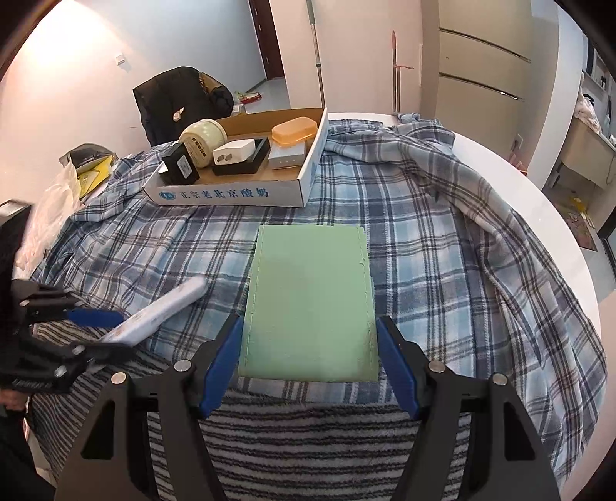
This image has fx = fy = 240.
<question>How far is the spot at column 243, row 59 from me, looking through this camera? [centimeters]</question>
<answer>Approximately 258 centimeters.</answer>
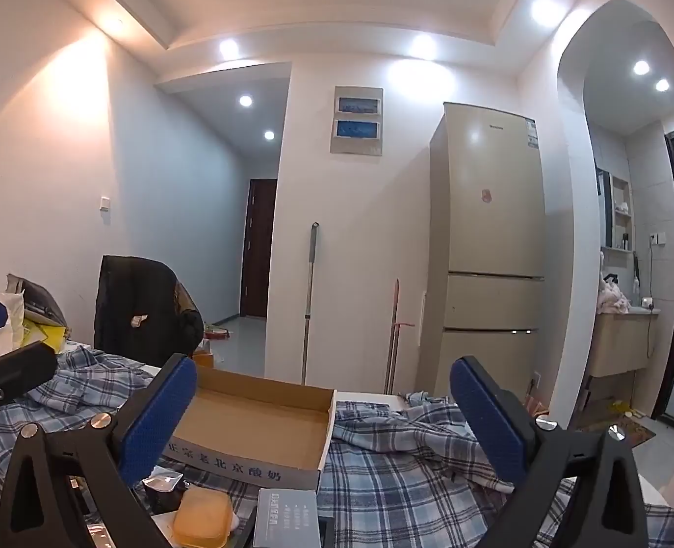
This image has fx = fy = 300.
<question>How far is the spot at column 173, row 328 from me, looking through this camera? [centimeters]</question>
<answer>Approximately 138 centimeters.</answer>
